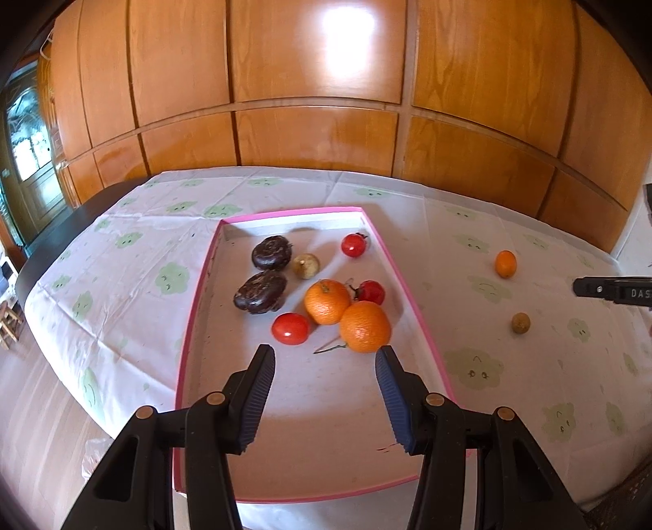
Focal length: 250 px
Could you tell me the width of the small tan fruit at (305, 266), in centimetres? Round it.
It's about 3 centimetres across.
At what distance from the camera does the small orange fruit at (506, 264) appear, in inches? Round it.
That's 11 inches.
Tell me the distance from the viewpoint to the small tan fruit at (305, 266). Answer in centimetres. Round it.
The small tan fruit at (305, 266) sits about 25 centimetres away.
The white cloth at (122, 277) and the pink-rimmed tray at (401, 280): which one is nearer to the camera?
The pink-rimmed tray is closer to the camera.
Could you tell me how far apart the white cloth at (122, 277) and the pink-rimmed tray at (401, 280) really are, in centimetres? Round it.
Looks like 36 centimetres.
